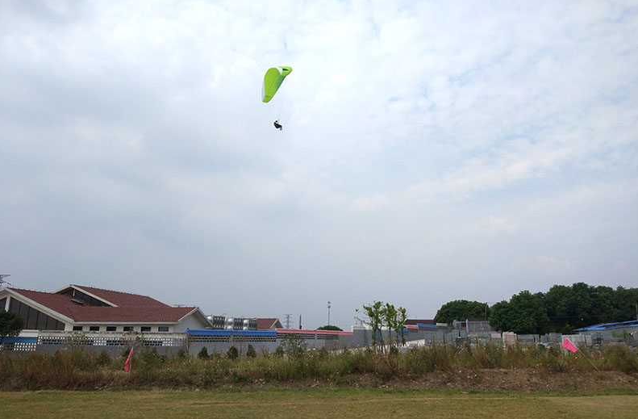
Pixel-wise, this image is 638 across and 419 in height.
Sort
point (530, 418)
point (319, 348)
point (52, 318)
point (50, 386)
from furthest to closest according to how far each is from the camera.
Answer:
1. point (52, 318)
2. point (319, 348)
3. point (50, 386)
4. point (530, 418)

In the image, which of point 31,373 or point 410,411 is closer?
point 410,411

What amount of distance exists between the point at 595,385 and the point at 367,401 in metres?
6.67

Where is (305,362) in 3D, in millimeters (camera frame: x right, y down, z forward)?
(-387, 4315, 12727)

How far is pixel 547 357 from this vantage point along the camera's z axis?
43.5ft

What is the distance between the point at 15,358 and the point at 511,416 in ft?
43.1

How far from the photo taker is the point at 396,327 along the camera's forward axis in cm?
2094

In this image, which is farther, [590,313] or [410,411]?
[590,313]

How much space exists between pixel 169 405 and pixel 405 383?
604cm

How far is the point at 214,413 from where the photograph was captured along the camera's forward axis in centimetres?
877

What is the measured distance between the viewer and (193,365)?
1306 cm

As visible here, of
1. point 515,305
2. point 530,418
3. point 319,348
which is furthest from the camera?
point 515,305

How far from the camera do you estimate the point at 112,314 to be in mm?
33759

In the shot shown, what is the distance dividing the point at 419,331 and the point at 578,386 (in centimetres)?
4123

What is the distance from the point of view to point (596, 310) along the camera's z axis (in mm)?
72445

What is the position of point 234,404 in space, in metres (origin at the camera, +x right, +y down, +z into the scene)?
(-1.85, 4.25, 9.88)

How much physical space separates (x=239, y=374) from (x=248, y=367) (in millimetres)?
370

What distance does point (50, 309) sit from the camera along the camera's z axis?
31800mm

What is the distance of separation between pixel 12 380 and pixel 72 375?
1697 mm

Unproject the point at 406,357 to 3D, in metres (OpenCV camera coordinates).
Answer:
(2.54, 4.27, 13.08)

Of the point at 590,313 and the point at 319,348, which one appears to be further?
the point at 590,313

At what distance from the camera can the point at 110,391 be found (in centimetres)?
1171

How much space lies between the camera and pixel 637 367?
43.5 feet
